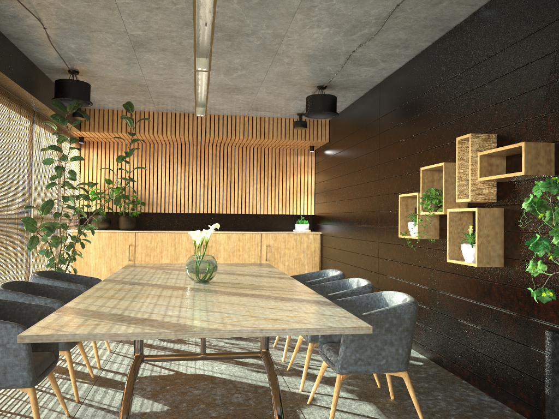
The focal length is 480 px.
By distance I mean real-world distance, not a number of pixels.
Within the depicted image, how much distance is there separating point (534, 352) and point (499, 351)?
17.7 inches

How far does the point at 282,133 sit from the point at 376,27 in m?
4.51

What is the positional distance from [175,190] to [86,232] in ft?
6.35

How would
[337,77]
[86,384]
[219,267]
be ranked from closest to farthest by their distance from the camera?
[86,384]
[219,267]
[337,77]

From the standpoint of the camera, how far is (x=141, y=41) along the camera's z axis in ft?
17.8

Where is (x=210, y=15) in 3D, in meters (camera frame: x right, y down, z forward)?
(-0.46, -1.31, 3.26)

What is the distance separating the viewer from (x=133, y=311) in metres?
3.02

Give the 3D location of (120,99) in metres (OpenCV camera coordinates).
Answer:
(-2.66, -1.84, 8.09)

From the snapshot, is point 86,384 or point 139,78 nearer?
point 86,384

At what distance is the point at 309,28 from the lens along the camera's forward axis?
500 cm

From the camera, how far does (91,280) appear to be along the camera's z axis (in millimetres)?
5417

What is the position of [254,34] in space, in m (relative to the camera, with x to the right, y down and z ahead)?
(-0.27, -1.87, 5.19)

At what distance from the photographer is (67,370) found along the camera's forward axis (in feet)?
15.6

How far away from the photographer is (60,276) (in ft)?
17.5

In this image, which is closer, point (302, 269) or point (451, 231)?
point (451, 231)

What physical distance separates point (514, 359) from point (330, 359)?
5.02 feet

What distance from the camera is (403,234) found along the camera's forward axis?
192 inches

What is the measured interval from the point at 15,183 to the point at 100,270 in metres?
3.28

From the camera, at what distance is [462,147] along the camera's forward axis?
4354 millimetres

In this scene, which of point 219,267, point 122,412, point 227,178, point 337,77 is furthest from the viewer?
point 227,178

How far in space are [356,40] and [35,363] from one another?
14.2 feet

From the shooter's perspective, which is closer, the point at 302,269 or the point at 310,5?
the point at 310,5

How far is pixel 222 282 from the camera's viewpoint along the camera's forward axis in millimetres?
4466
